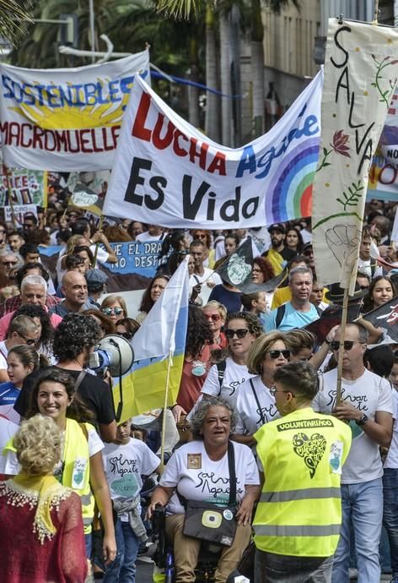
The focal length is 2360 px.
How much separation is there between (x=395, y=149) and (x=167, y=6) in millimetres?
4297

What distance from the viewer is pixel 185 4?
2021 cm

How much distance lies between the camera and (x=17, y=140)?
2785 centimetres

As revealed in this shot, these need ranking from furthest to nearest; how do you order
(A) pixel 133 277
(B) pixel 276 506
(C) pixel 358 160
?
(A) pixel 133 277 → (C) pixel 358 160 → (B) pixel 276 506

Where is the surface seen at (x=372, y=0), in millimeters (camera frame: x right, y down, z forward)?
(2755, -4619, 37572)

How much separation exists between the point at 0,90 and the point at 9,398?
54.0 feet

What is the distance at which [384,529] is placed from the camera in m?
14.8

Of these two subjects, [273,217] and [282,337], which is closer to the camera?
[282,337]

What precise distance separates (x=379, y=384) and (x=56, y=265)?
35.9ft

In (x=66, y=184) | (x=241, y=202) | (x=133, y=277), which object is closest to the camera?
(x=241, y=202)

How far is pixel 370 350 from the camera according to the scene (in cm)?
1416

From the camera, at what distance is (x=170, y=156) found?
19.9 meters

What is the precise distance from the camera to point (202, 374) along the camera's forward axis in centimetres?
1591

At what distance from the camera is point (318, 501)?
10.5 meters

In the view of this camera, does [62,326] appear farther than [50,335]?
No

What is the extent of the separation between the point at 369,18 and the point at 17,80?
10.5m

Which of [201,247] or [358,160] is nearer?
[358,160]

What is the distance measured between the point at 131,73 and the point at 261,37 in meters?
48.3

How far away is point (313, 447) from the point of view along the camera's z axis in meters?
10.5

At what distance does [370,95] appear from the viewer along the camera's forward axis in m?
12.5

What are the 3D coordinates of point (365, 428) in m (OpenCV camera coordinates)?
(0.87, 0.72, 12.38)

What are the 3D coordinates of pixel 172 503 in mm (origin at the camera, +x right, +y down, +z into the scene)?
(-139, 1108, 12342)

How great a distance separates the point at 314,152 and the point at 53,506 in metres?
11.4
